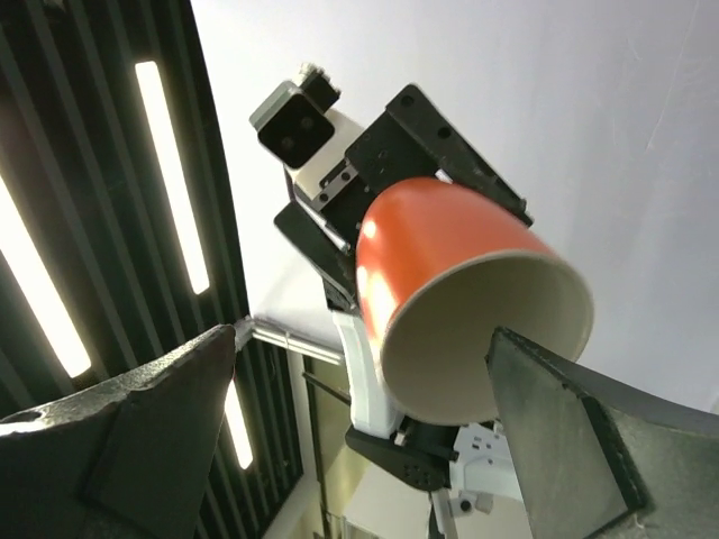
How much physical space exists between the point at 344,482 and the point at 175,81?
376.8 cm

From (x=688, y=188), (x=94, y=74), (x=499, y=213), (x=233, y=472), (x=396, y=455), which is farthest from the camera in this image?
(x=233, y=472)

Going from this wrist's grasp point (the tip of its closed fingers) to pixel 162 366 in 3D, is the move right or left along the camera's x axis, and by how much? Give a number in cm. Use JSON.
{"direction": "left", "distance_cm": 4.5}

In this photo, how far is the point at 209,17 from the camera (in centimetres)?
72.4

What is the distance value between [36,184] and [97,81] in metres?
0.49

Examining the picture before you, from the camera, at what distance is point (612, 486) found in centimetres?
7.3

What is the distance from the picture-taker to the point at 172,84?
216.9 cm

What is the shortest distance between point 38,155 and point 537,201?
191.1cm

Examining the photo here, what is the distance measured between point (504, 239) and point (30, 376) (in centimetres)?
244.9

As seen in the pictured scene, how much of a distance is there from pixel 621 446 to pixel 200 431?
0.318 ft

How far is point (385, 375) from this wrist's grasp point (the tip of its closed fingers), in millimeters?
21

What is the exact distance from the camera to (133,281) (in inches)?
89.11

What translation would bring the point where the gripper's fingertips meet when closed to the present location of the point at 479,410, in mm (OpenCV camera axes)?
(47, 34, 22)

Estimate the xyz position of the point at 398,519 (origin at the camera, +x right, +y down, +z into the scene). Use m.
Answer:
(0.212, 1.517, 2.703)

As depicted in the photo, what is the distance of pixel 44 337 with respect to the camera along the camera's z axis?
1929 mm

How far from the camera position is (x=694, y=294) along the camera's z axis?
615 millimetres

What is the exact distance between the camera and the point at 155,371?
0.10 meters

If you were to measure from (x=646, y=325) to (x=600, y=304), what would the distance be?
0.07 metres

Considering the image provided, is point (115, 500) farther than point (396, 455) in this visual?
No

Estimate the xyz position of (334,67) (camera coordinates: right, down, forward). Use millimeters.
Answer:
(-46, -317, 672)

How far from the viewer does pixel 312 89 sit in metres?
0.27

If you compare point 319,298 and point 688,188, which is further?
point 319,298

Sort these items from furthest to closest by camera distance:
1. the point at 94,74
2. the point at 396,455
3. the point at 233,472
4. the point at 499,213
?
the point at 233,472
the point at 94,74
the point at 396,455
the point at 499,213

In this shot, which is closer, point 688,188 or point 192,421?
point 192,421

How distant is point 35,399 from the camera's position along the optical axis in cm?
201.7

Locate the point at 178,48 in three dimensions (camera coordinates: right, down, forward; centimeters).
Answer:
(-91.6, -111.2, 214.7)

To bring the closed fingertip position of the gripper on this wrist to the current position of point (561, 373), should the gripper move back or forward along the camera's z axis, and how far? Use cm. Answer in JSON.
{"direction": "back", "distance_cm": 5.4}
